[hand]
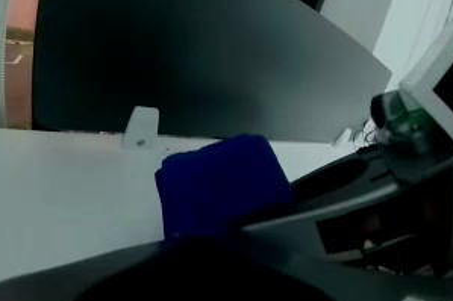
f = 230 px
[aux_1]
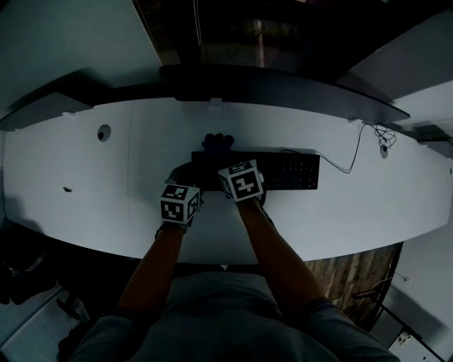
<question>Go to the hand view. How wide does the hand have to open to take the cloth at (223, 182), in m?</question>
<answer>0.054 m</answer>
